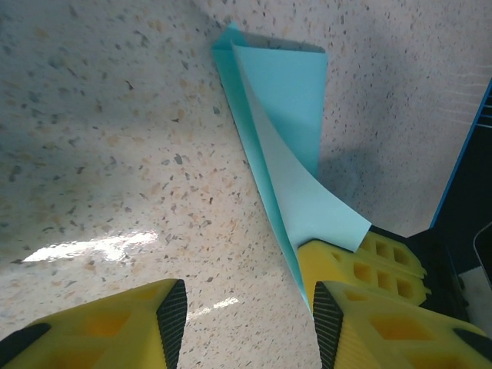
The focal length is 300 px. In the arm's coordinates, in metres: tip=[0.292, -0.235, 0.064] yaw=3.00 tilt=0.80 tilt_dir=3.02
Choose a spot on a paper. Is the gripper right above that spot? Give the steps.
Paper: pixel (274, 88)
Spot straight below the gripper: (160, 225)
Offset right in the picture ≈ 0.068 m
Offset up in the picture ≈ 0.050 m
Picture right, in the arm's axes = (cos(yaw), sin(yaw)) = (cos(3.00), sin(3.00)) = (-0.990, 0.141)
Picture up, in the arm's axes = (-sin(yaw), cos(yaw)) = (-0.141, -0.990)
Move = offset right · picture right + offset up · picture up = 0.068 · (-0.990, 0.141) + 0.050 · (-0.141, -0.990) = (-0.074, -0.040) m
New position = tip + move = (0.292, -0.235) + (-0.074, -0.040) = (0.218, -0.275) m
Length of the move = √((-0.074)² + (-0.040)²) = 0.084 m
Lined up (within 0.02 m)? 0.084 ≥ 0.02, so no
